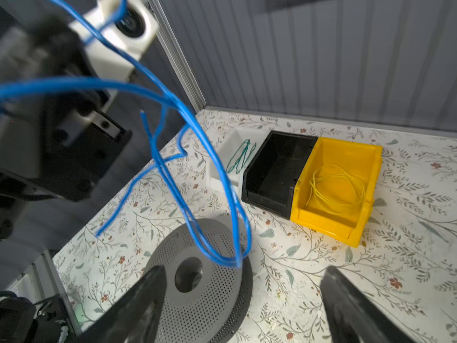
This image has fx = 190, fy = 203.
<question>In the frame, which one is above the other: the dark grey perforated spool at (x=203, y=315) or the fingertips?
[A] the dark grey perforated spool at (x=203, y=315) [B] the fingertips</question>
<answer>B</answer>
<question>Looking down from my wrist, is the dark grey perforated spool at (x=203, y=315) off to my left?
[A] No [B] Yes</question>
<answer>B</answer>
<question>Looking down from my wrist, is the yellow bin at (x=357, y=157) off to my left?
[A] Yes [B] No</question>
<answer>B</answer>
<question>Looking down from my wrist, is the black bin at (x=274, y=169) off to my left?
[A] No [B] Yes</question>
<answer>A</answer>
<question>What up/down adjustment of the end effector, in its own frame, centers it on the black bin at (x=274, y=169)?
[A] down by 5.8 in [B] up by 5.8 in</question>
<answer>A</answer>
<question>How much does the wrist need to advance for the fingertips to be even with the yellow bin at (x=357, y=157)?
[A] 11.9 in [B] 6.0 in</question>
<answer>A</answer>
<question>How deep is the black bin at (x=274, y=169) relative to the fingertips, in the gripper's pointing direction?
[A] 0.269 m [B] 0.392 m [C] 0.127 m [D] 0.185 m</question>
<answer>B</answer>
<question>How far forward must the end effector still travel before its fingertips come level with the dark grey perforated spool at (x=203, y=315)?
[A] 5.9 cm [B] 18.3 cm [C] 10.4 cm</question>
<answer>C</answer>
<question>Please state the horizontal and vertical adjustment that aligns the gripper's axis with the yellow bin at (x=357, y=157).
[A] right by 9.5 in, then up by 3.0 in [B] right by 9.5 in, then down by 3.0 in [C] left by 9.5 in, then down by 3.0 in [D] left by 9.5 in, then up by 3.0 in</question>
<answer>B</answer>
